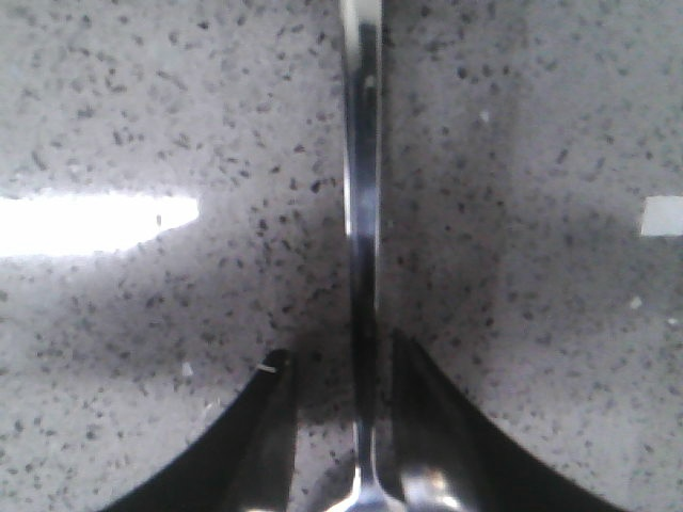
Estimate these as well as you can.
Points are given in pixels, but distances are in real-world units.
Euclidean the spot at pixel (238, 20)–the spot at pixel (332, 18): 2 cm
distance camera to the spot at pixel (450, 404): 9 cm
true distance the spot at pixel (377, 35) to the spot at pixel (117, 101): 5 cm
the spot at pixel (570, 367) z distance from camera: 14 cm
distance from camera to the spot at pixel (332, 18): 11 cm
